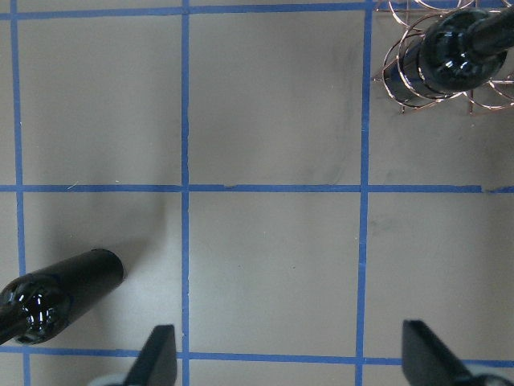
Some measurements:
Approach-axis distance from fingertips to the bottle near (x=40, y=303), please. (in centimetres) Number only.
=> 20.4
The bottle near (x=40, y=303) — left of the gripper or not?
=> yes
